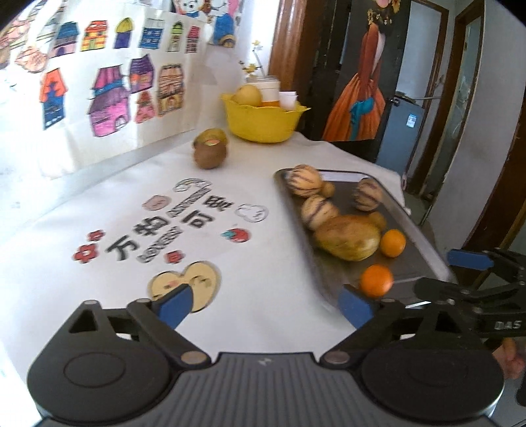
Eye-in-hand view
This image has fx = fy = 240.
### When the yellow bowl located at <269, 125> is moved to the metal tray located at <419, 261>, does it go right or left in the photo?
right

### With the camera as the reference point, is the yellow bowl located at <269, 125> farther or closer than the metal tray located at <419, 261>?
farther

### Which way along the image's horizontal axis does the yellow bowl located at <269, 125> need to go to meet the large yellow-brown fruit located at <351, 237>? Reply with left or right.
right

